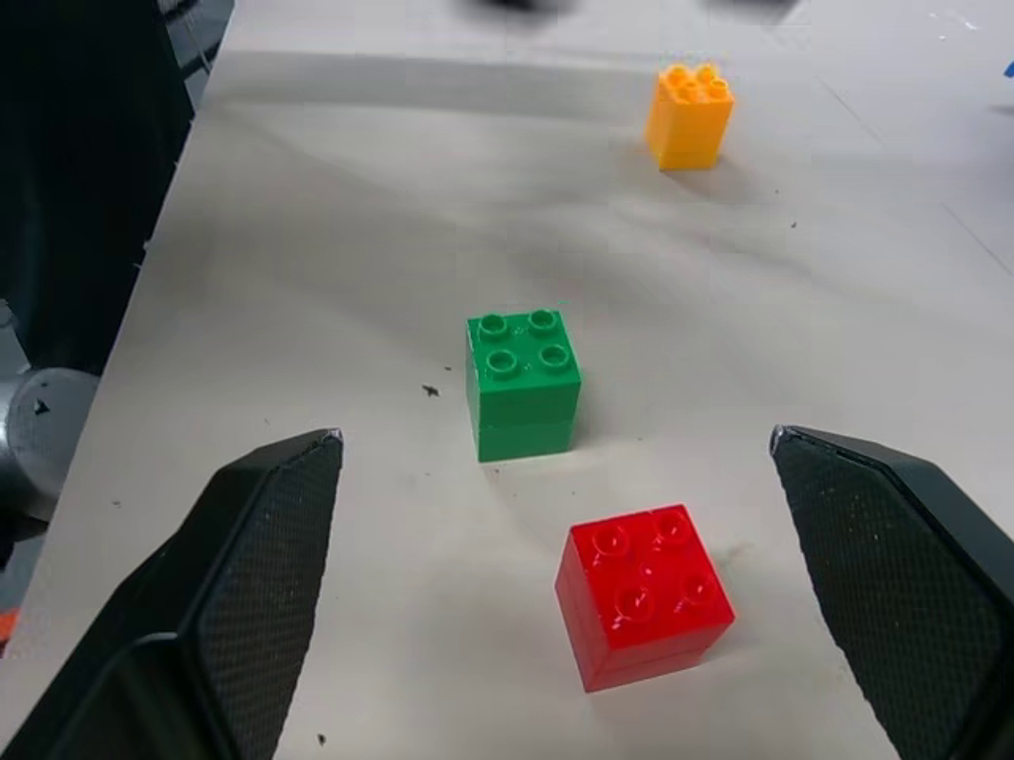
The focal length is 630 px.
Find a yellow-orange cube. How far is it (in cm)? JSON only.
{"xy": [691, 113], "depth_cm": 29.0}
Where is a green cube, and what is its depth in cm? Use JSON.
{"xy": [525, 387], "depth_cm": 17.5}
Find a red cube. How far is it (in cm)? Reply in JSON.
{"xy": [644, 594], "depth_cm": 13.7}
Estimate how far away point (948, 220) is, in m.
0.30
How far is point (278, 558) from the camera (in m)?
0.07
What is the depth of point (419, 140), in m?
0.32
